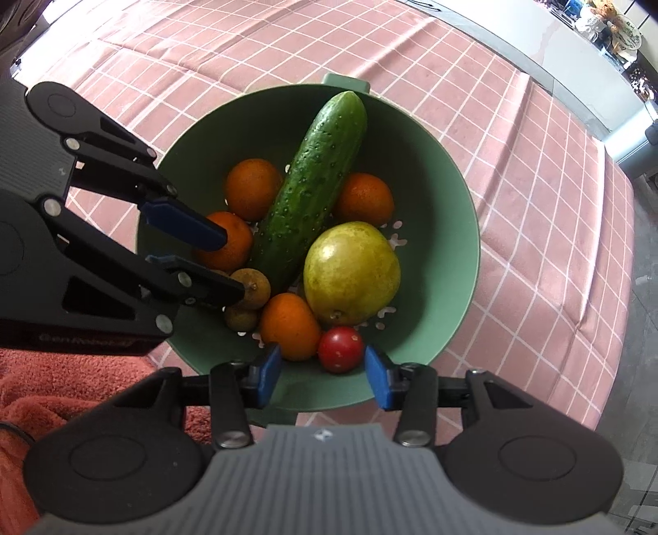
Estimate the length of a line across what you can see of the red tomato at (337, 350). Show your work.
Real span ≈ 2.9 cm
Opposite edges: (319, 360), (362, 339)
Span in the image = √((362 − 319)² + (360 − 339)²) = 48 px
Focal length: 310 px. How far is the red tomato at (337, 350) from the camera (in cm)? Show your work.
Depth = focal length × real span ÷ span in the image = 310 × 2.9 ÷ 48 = 18.7 cm
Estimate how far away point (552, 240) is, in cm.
26.4
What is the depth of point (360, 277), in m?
0.172
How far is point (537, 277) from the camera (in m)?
0.251
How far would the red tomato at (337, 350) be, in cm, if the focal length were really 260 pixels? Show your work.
Depth = focal length × real span ÷ span in the image = 260 × 2.9 ÷ 48 = 15.7 cm
